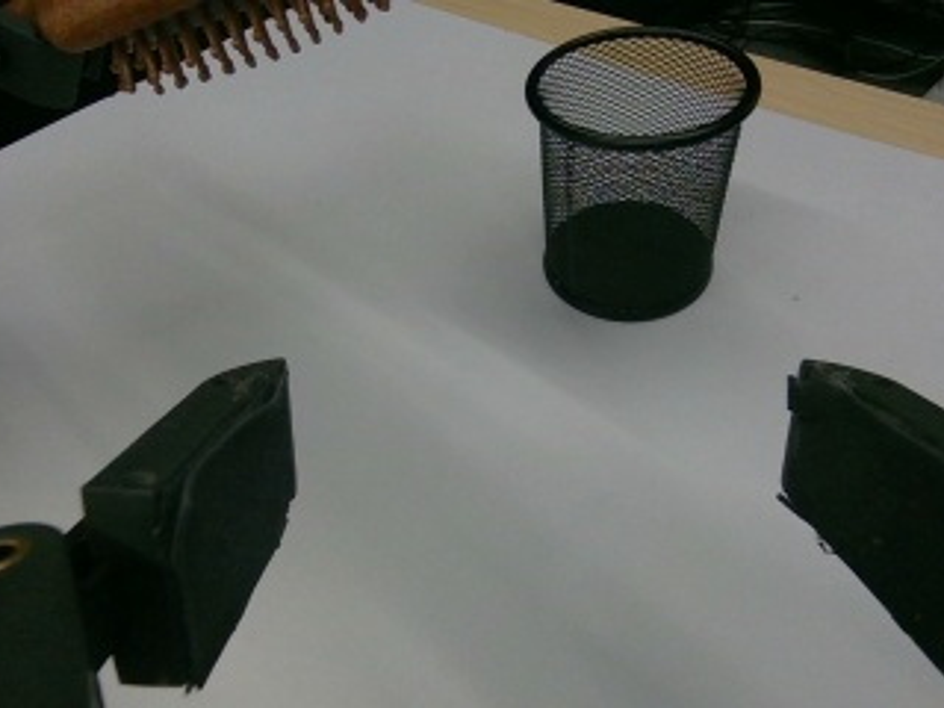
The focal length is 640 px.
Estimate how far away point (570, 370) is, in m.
0.286
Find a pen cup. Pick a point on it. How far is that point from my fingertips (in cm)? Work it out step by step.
Where the fingertips would meet: at (533, 390), depth ≈ 11.2 cm
Pen cup: at (641, 92), depth ≈ 28.7 cm
Ahead = object depth − fingertip depth = 28.7 − 11.2 = 17.5 cm
Right of the fingertips ≈ 6.2 cm
Down from the fingertips ≈ -12.3 cm
Distance = √(ahead² + right² + down²) = √(17.5² + 6.2² + (-12.3)²) = 22.3 cm
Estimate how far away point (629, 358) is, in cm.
28.6
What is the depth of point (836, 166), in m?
0.351
